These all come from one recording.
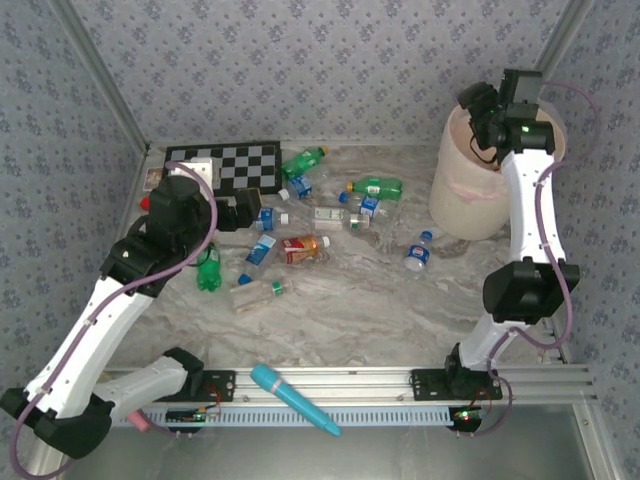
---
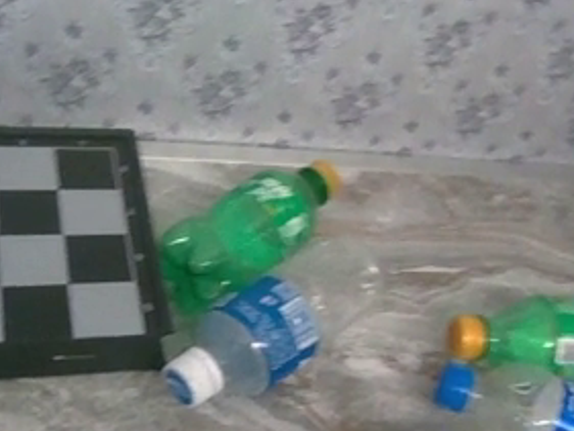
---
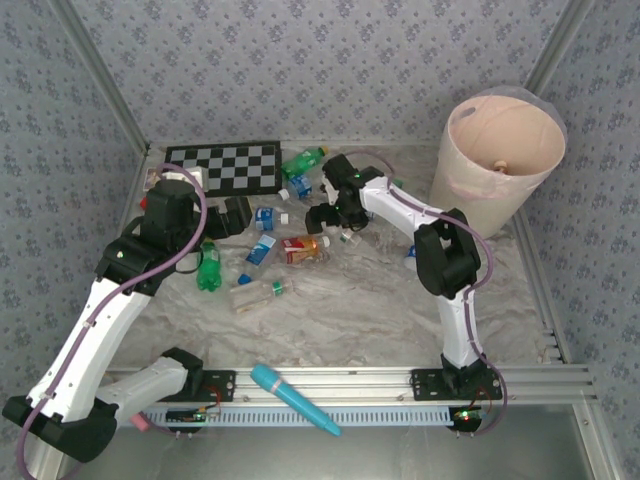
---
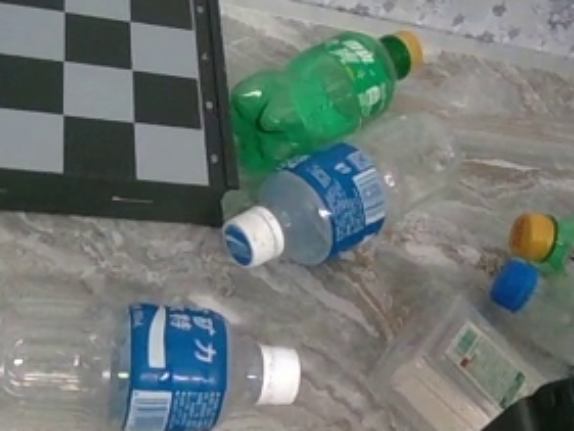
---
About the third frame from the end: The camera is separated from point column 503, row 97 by 72 cm.
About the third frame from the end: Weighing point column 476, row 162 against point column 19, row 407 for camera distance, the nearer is point column 19, row 407.
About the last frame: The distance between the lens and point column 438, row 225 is 55 cm.
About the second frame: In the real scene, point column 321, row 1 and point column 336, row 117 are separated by 11 cm, point to point.
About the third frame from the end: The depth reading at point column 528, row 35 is 68 cm.
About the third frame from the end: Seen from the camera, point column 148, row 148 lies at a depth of 65 cm.
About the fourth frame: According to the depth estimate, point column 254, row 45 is 60 cm from the camera.
